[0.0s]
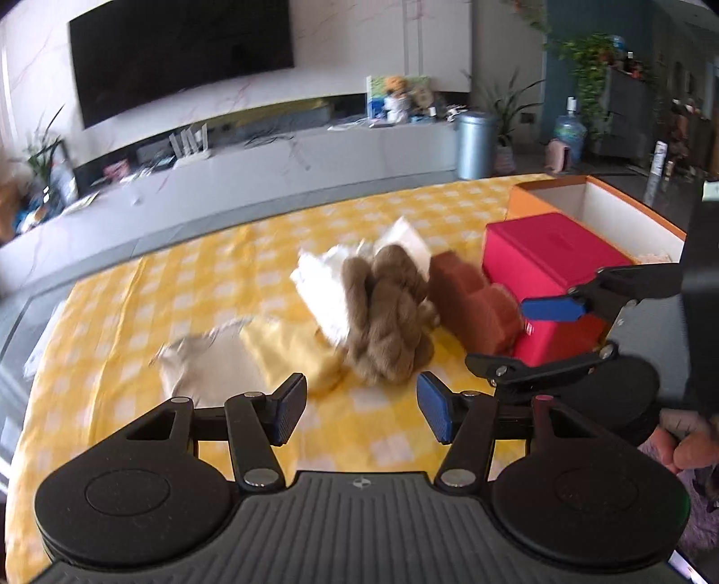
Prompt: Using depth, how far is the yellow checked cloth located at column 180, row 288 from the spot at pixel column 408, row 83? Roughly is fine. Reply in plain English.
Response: My estimate is 1.87 metres.

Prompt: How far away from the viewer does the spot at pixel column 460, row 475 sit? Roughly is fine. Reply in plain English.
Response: Roughly 0.06 metres from the viewpoint.

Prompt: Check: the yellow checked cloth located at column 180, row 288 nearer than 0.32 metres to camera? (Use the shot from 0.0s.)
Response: no

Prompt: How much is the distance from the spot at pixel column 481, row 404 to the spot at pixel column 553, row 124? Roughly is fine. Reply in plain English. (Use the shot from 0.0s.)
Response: I get 3.01 metres.

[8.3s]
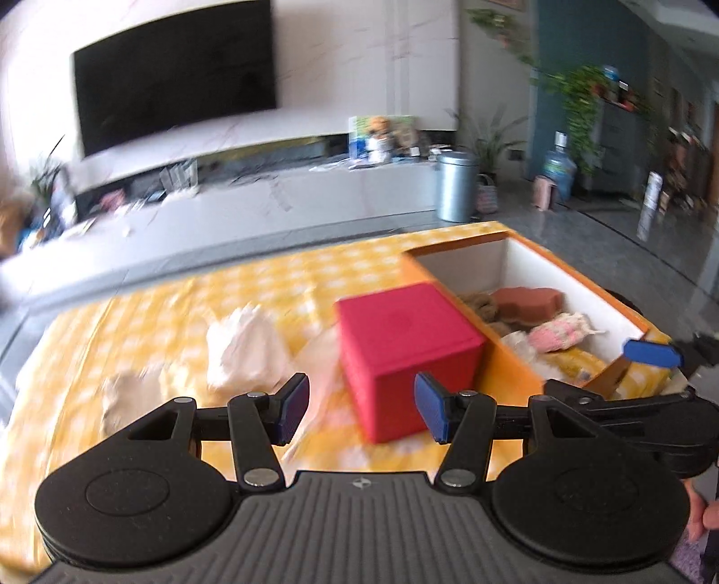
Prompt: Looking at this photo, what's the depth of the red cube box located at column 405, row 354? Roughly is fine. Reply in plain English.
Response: Around 0.28 metres.

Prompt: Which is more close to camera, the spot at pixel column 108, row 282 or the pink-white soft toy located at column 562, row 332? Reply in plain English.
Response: The pink-white soft toy located at column 562, row 332 is the nearer one.

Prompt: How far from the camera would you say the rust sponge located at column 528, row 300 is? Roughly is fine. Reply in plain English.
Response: The camera is 0.43 metres from the rust sponge located at column 528, row 300.

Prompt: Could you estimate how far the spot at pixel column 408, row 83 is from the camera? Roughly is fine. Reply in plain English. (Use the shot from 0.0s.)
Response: I'd say 1.69 metres.

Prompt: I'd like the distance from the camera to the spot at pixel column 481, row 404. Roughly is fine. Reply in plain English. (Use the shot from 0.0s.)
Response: About 0.09 metres from the camera.

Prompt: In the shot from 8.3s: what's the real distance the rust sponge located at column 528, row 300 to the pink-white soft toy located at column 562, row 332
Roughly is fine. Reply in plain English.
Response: Looks like 0.07 metres.

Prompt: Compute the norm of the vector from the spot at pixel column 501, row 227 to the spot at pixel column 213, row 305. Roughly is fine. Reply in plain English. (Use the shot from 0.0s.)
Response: I'd say 0.35 metres.

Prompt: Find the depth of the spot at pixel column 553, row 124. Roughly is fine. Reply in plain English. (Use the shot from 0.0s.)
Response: About 2.19 metres.

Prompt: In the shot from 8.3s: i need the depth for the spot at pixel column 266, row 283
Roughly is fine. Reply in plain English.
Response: It's roughly 0.60 metres from the lens.

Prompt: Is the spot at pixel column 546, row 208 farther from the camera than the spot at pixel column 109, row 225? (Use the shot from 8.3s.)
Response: yes

